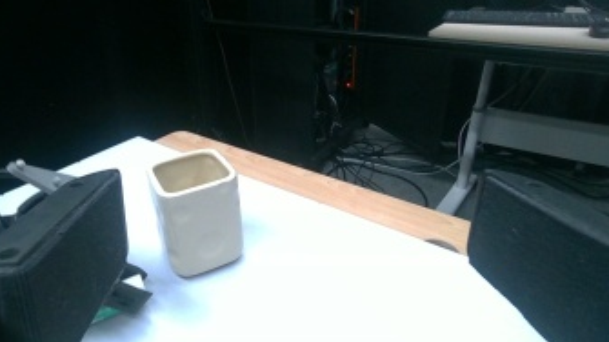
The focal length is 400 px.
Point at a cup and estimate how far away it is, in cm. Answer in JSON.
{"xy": [195, 190], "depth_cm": 37.1}
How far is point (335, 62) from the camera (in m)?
2.184
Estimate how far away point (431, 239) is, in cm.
48.6
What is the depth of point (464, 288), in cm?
39.2
